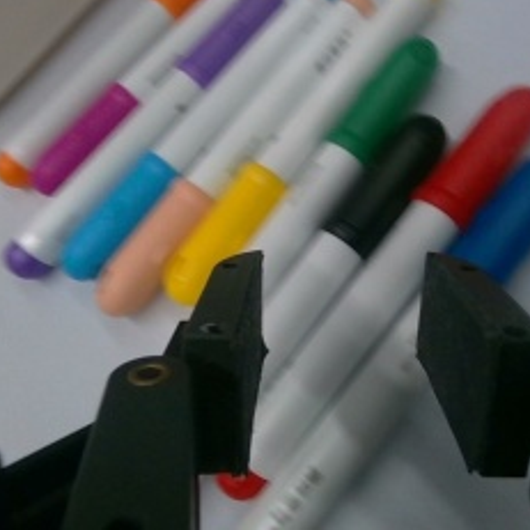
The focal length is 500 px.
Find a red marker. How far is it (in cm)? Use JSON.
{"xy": [478, 161], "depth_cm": 13.9}
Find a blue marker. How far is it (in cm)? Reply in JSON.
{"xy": [517, 209], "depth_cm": 13.2}
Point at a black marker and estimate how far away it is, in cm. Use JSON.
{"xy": [388, 186], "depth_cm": 14.3}
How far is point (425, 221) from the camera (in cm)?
13.6
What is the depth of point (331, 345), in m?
0.132
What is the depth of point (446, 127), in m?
0.160
